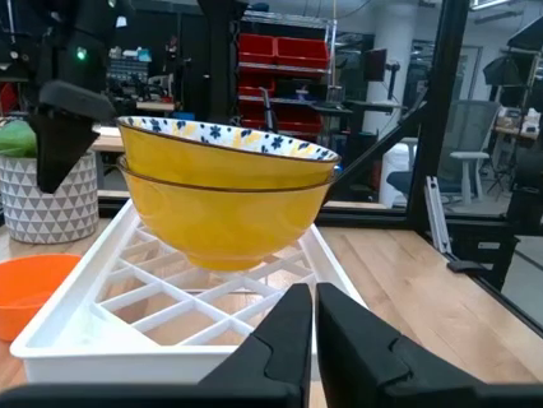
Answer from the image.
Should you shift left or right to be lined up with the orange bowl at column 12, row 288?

left

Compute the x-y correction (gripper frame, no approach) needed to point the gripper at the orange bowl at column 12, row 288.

0.290 metres left, 0.145 metres down

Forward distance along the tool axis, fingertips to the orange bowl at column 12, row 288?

~0.286 metres

